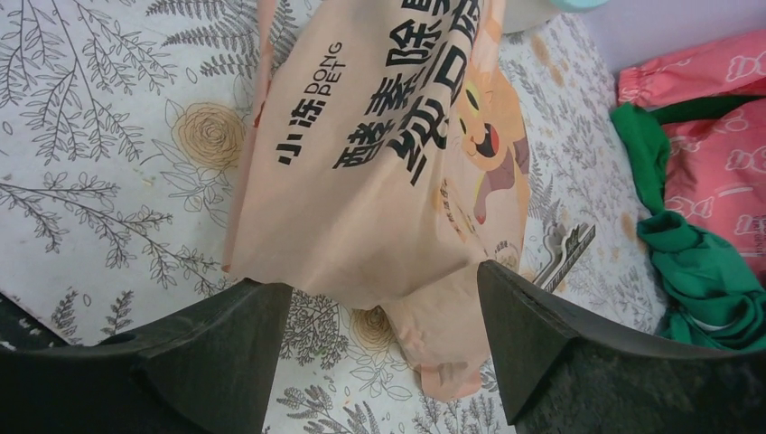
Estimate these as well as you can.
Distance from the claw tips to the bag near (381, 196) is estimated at 3.7 centimeters.
